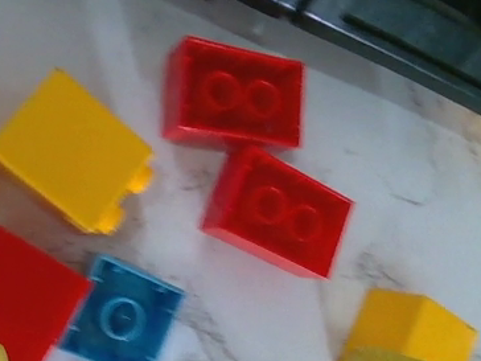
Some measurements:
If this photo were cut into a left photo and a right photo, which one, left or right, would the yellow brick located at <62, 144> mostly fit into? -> left
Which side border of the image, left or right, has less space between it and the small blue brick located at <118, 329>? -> left
